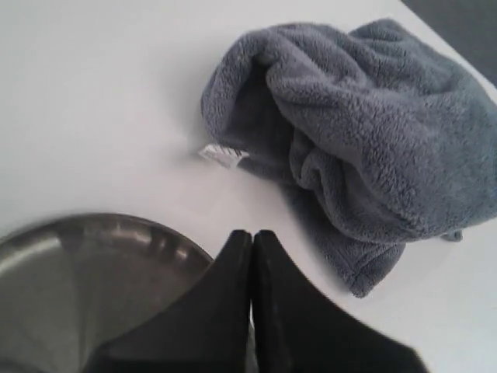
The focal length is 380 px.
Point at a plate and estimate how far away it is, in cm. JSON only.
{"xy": [70, 273], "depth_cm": 30.9}
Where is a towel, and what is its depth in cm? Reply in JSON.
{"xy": [373, 133], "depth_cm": 24.1}
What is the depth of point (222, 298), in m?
0.08
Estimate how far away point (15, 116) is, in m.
0.37
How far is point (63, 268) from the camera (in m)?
0.31
